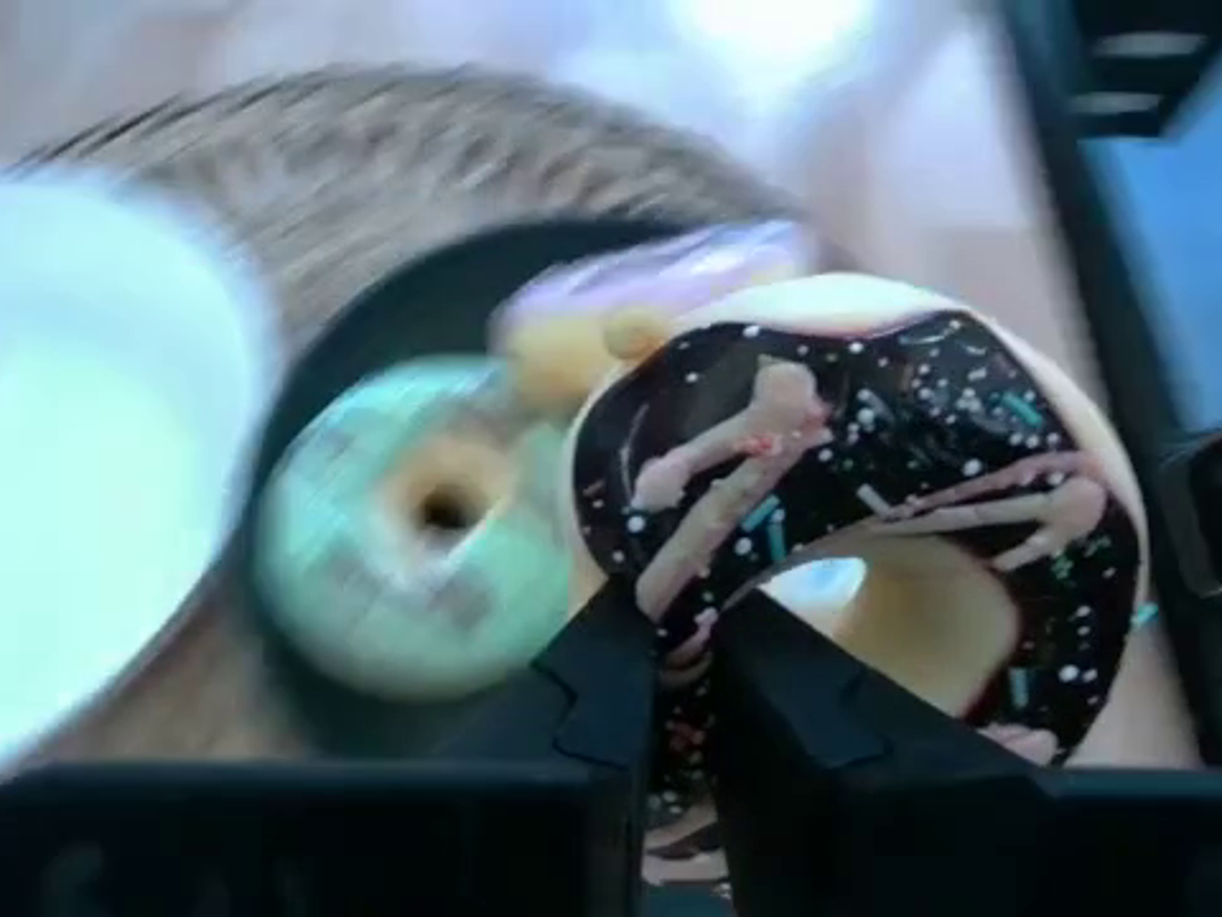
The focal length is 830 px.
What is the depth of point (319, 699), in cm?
18.2
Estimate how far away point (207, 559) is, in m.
0.201
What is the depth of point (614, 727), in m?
0.065
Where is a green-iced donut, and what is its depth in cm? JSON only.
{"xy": [416, 561], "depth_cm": 17.8}
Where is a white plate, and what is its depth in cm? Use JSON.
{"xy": [75, 485], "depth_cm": 21.7}
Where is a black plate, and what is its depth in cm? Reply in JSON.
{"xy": [421, 317], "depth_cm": 22.9}
